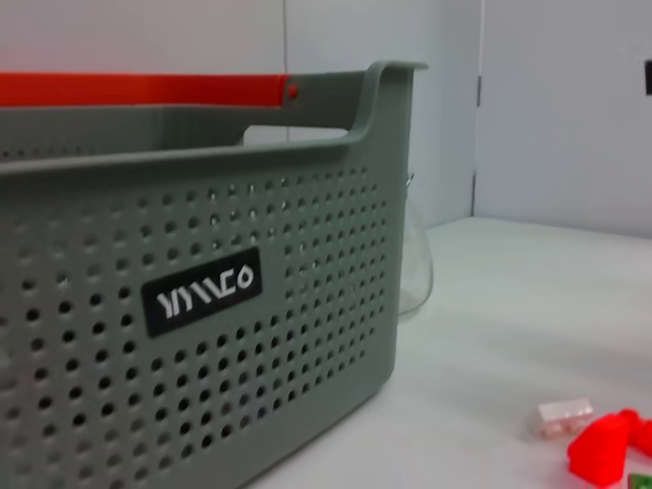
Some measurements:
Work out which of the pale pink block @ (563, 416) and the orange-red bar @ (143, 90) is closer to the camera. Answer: the pale pink block
